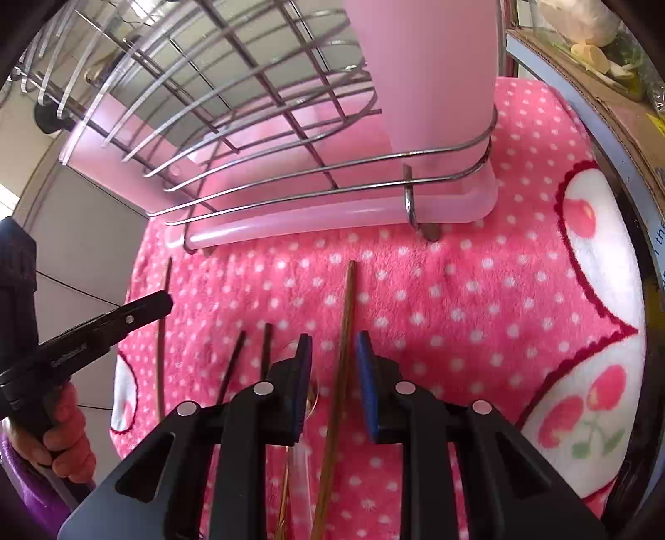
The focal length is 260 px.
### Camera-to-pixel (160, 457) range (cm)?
4.6 cm

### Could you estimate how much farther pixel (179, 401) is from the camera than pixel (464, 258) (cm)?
4.1 cm

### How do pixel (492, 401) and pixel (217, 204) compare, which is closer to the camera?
pixel (492, 401)

